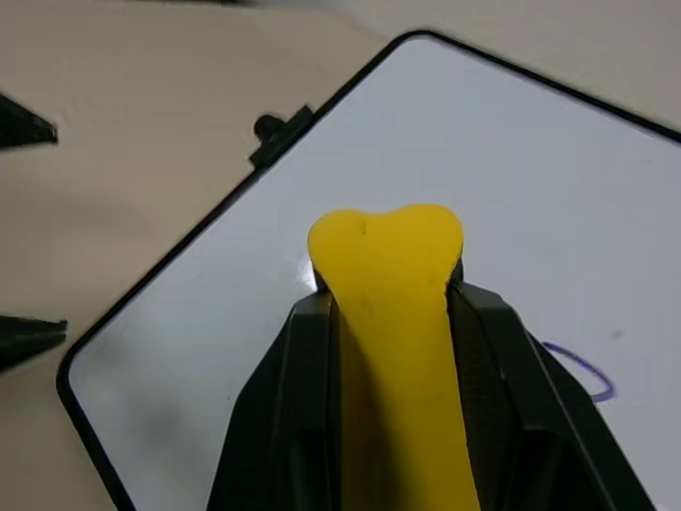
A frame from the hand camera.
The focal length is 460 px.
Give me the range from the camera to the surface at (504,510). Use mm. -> 68
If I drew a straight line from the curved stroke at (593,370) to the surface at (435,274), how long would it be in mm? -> 66
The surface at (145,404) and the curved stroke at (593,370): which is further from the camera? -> surface at (145,404)
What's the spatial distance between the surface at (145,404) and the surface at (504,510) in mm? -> 125
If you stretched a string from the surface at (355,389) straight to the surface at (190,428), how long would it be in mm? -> 82
